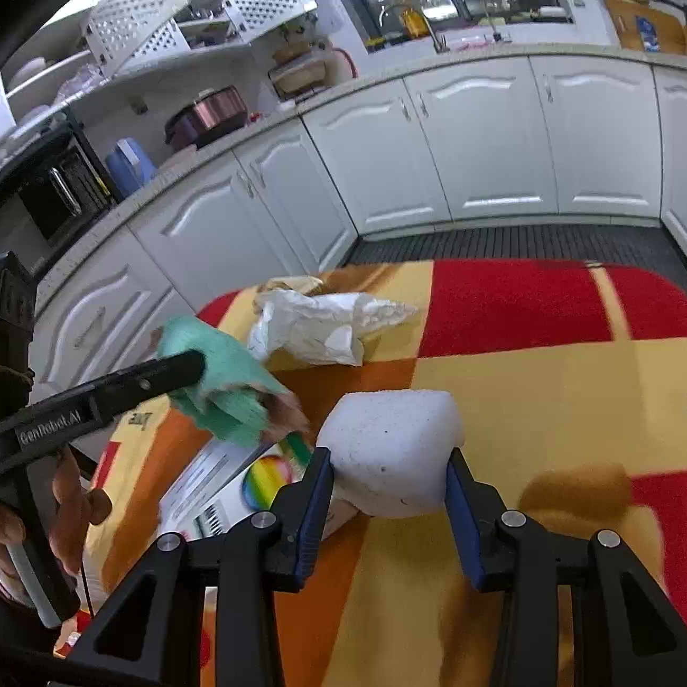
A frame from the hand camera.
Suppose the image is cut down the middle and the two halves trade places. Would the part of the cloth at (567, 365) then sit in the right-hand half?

No.

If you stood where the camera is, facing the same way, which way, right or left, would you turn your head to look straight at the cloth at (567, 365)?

Right.

